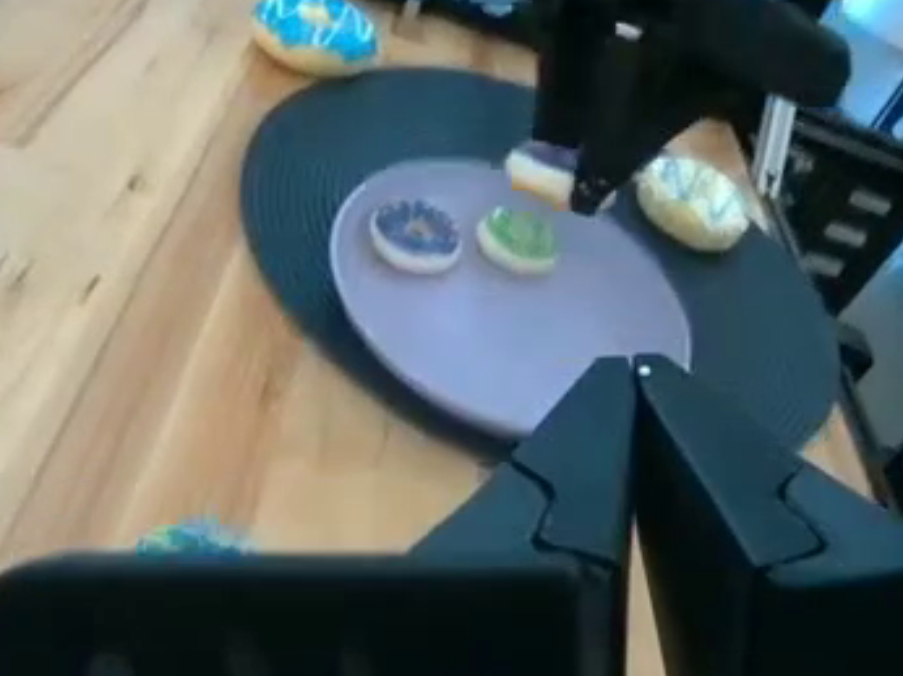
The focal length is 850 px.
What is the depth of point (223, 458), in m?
0.334
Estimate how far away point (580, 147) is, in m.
0.348
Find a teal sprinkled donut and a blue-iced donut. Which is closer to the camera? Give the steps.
Teal sprinkled donut: pixel (311, 30), depth ~ 56.0 cm
Blue-iced donut: pixel (411, 228), depth ~ 45.1 cm
Comparison: 45.1 < 56.0
Closer: blue-iced donut
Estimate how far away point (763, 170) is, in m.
0.727
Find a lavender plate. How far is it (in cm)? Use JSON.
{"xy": [486, 335], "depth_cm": 43.3}
